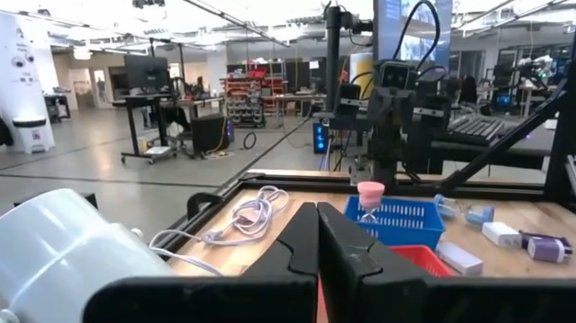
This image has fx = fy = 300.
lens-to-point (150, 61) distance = 387.9 cm
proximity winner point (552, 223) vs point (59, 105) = point (552, 223)
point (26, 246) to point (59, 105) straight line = 613.9 cm
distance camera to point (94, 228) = 26.0 cm
